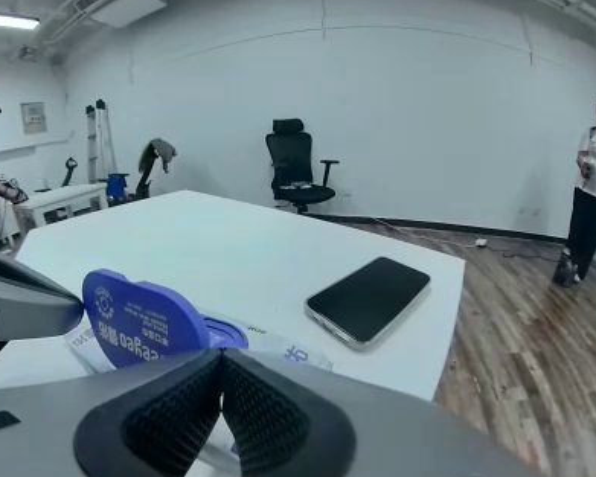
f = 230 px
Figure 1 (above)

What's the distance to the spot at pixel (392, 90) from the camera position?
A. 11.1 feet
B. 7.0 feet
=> B
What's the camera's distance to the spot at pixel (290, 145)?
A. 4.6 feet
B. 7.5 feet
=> B
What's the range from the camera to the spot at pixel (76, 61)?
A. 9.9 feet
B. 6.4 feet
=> B
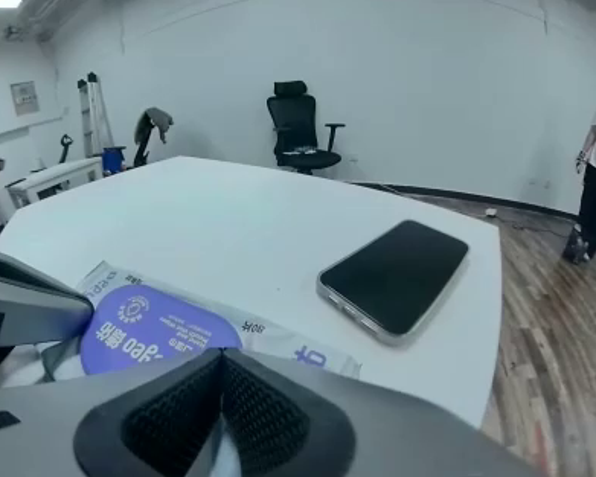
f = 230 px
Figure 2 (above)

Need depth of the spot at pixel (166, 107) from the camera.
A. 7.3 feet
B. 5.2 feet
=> A
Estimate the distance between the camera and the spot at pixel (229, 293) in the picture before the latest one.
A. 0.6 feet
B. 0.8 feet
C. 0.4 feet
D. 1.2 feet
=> B
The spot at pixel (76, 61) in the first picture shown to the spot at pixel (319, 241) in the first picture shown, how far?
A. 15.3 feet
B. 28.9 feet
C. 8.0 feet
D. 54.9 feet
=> A
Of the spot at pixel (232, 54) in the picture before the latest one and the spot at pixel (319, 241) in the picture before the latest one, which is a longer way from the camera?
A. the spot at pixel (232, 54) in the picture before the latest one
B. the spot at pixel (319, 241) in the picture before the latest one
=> A
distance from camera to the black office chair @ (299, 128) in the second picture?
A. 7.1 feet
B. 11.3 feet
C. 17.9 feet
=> A
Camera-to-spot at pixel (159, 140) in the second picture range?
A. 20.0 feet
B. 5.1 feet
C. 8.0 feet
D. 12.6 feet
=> C
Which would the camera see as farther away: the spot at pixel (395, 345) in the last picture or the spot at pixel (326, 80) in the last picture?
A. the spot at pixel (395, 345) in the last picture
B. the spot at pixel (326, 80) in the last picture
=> B
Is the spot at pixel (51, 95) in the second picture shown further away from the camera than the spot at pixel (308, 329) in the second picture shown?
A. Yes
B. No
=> A
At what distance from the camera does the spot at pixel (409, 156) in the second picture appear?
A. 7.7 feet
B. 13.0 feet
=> A
